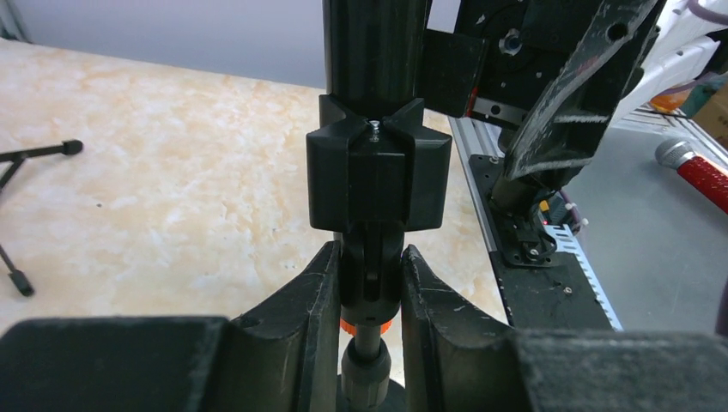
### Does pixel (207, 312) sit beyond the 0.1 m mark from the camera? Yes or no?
Yes.

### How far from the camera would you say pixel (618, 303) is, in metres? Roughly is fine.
About 0.42 m.

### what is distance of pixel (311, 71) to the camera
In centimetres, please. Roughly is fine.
Roughly 68 cm.

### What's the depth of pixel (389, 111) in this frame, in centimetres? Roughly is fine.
Maybe 11 cm.

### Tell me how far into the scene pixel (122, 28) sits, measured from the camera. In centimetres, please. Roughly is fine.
I'd say 62 cm.

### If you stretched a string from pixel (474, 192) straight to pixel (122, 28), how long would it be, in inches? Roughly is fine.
Around 25 in.

